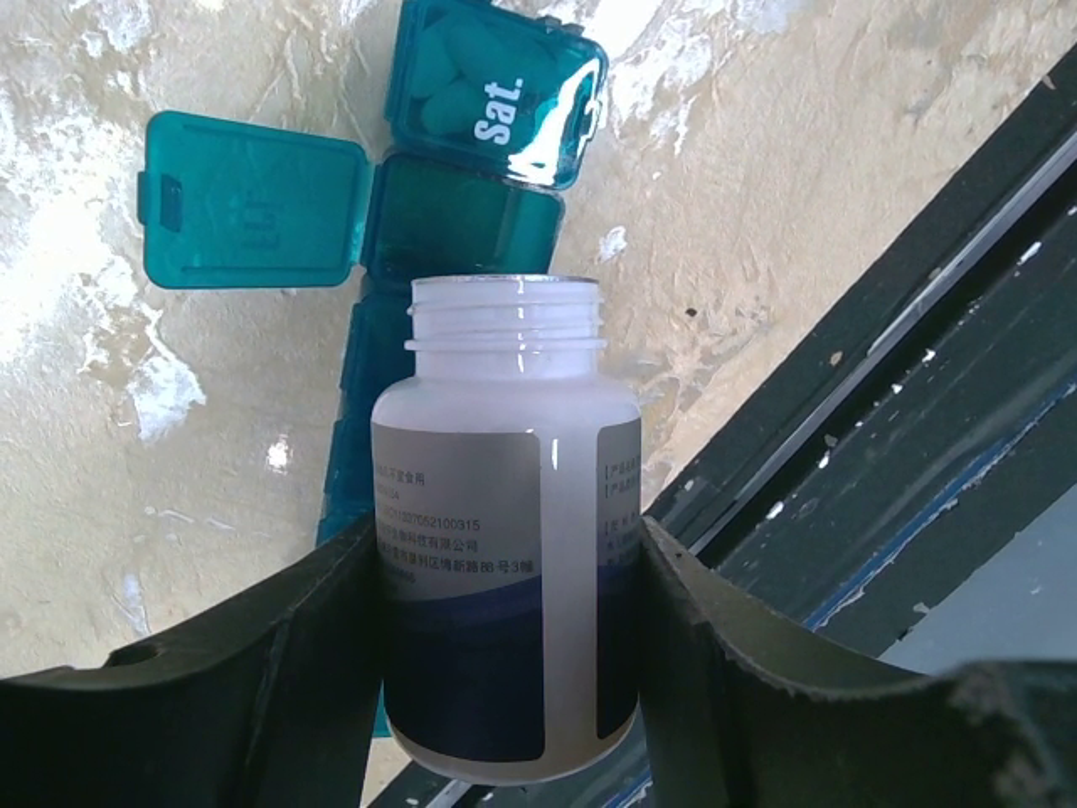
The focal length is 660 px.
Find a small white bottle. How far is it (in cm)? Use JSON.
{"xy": [507, 450], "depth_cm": 10.1}
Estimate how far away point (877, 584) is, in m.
0.26
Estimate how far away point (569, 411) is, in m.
0.10
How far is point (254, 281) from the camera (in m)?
0.12
